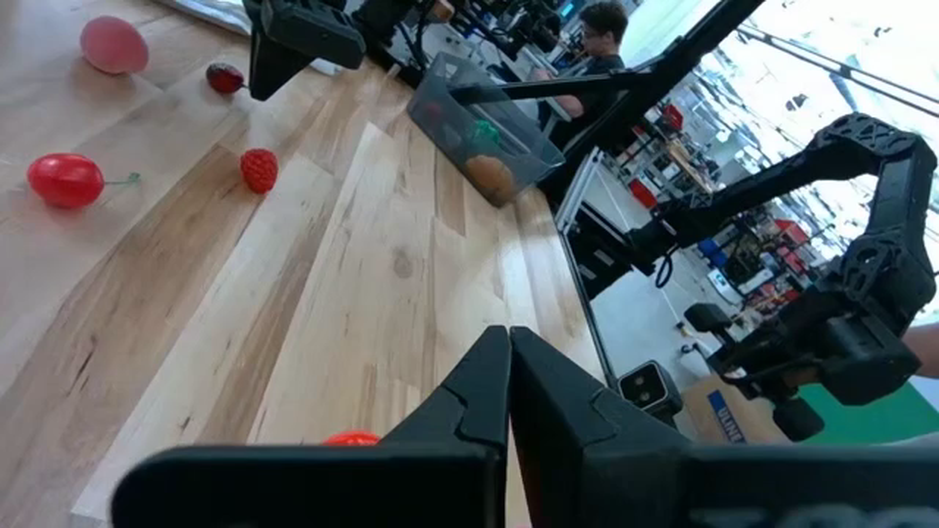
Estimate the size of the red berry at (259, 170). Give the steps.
Physical span ≈ 2.8 cm
Edge pixels: (259, 148), (259, 192)
Span in pixels = 192 - 148 = 44 px
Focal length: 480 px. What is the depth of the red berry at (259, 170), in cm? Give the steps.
Distance = focal length × physical span / span in pixels = 480 × 2.8 / 44 = 30.5 cm
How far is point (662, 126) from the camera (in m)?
4.853
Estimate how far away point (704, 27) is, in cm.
64.3
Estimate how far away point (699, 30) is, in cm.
64.8
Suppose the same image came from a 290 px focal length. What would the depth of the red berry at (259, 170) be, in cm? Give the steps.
Distance = focal length × physical span / span in pixels = 290 × 2.8 / 44 = 18.5 cm
